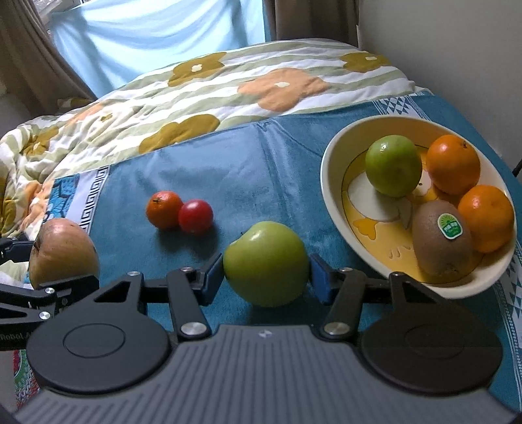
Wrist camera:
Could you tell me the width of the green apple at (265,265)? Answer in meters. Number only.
0.045

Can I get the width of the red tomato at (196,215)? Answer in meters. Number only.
0.030

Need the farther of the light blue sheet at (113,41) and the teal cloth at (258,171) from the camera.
light blue sheet

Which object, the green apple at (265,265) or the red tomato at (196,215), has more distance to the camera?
red tomato

